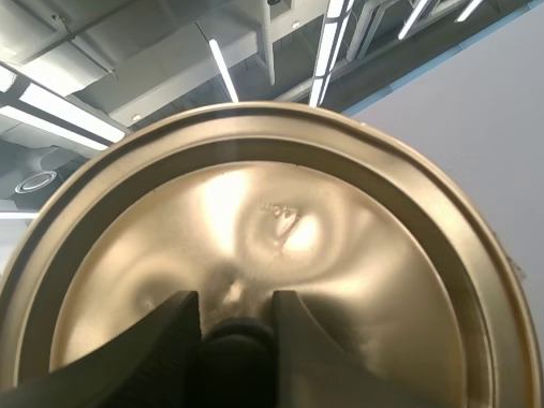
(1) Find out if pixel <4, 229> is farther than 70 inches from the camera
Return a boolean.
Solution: true
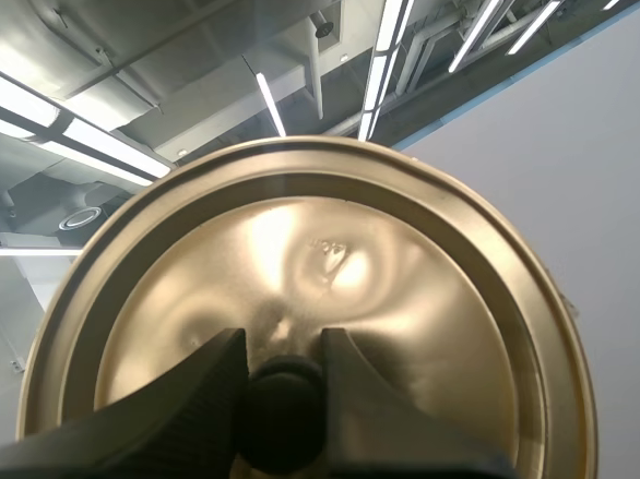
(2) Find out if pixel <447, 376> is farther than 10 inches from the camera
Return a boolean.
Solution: false
